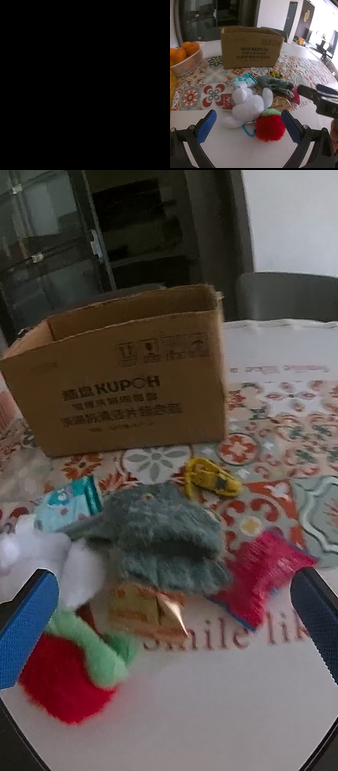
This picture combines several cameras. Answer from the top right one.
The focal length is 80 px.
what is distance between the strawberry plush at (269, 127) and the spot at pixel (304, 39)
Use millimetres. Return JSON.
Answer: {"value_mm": 3002}
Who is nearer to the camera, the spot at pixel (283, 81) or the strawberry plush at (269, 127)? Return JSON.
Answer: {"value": "strawberry plush at (269, 127)"}
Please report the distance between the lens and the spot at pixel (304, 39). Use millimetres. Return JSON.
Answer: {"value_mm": 2016}
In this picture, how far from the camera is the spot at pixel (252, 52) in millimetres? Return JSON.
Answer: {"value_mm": 278}
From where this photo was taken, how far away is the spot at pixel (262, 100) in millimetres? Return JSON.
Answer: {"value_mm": 186}
